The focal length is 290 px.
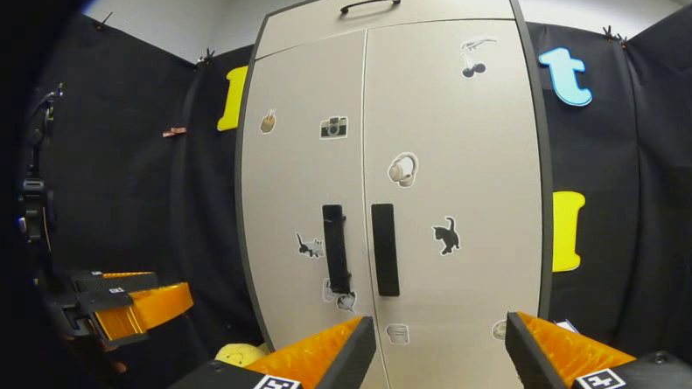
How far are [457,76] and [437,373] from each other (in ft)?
1.773

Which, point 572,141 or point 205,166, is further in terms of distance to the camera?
point 205,166

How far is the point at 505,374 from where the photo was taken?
317 mm

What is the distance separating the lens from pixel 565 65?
67.1 centimetres

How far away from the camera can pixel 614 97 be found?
0.606m

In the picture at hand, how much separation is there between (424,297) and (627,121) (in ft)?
3.355

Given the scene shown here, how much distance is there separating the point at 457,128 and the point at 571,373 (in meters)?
0.355

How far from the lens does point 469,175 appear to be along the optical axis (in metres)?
0.344

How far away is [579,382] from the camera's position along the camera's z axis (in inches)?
1.74

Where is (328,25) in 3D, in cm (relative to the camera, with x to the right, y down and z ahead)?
(-6.0, -35.2, 44.1)

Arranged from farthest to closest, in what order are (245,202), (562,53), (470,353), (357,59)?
(562,53) > (245,202) > (357,59) > (470,353)

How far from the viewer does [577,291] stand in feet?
2.197

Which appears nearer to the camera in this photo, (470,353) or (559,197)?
(470,353)

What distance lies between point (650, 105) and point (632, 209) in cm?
46.5

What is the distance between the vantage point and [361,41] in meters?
0.409

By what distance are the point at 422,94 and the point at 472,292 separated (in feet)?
1.085

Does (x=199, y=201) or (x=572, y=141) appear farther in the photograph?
(x=199, y=201)

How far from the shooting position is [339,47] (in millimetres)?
423

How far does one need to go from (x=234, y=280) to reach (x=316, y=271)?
0.697 meters

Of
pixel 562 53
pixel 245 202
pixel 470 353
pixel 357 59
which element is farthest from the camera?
pixel 562 53

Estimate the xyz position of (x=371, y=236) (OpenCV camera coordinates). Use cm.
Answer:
(3.5, 6.7, 39.4)

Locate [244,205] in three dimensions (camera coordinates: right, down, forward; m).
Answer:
(-0.184, 0.022, 0.480)

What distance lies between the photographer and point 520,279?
1.033 ft
